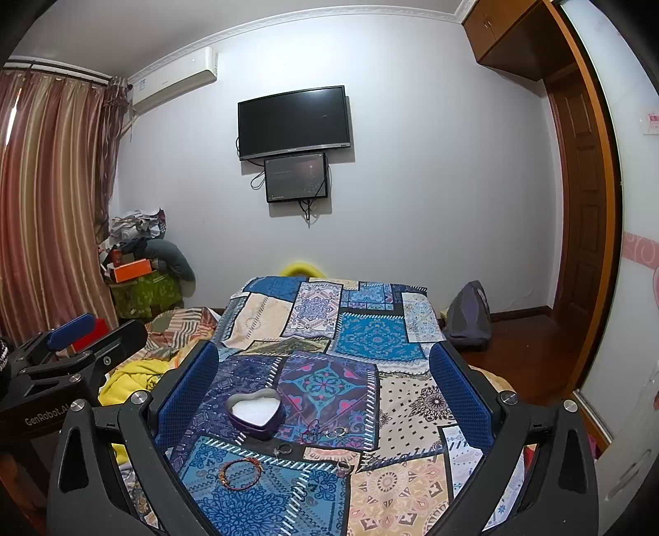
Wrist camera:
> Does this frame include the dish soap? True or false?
False.
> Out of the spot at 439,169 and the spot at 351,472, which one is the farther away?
The spot at 439,169.
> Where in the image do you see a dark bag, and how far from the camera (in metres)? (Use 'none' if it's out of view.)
468,316, 1.4 m
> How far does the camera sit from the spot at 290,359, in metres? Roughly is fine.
0.5 m.
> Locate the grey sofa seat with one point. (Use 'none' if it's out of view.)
none
